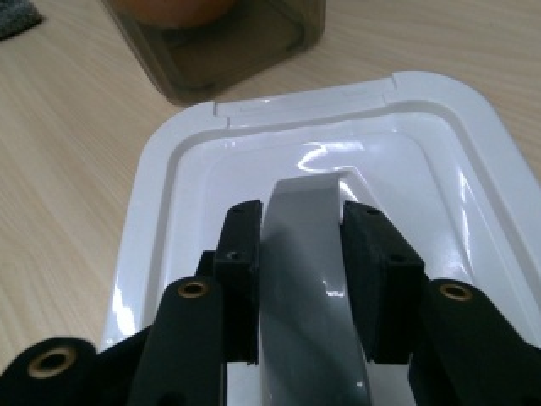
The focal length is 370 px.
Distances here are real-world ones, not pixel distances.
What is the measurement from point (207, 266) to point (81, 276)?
135mm

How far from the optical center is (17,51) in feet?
1.087

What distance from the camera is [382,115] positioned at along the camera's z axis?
0.575 ft

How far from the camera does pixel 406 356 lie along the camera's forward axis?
0.071m

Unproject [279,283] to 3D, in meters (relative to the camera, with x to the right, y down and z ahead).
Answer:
(0.002, 0.018, 0.082)

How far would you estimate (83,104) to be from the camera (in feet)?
0.878

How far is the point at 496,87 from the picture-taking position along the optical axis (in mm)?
208

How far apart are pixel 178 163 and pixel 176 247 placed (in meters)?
0.044

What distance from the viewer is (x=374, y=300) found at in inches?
2.78

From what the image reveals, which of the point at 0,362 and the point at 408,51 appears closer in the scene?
the point at 0,362

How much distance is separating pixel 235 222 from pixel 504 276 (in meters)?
0.111

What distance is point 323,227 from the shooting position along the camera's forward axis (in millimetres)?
90

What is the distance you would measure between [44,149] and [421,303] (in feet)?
0.851

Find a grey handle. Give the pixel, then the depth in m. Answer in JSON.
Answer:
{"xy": [305, 254], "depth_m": 0.085}

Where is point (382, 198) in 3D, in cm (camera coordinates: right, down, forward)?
(4.3, -0.2, 14.1)

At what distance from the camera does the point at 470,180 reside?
0.141 meters

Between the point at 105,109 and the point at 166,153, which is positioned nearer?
the point at 166,153

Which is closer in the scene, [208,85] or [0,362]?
[0,362]
